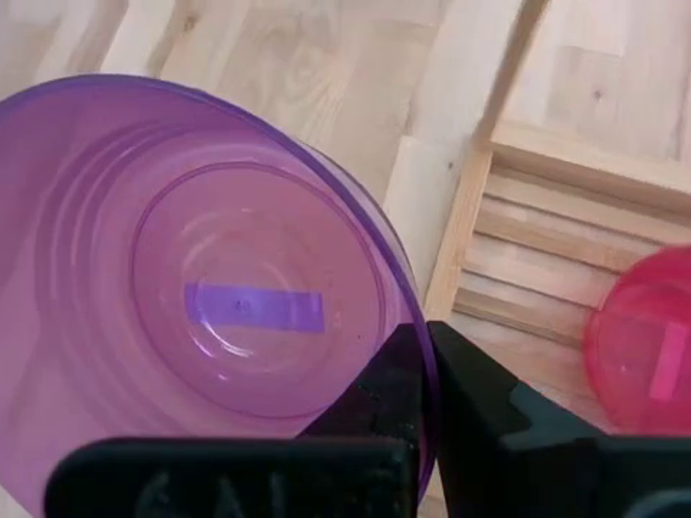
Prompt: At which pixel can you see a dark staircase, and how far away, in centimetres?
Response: Not found

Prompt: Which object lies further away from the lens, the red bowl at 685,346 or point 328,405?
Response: The red bowl at 685,346

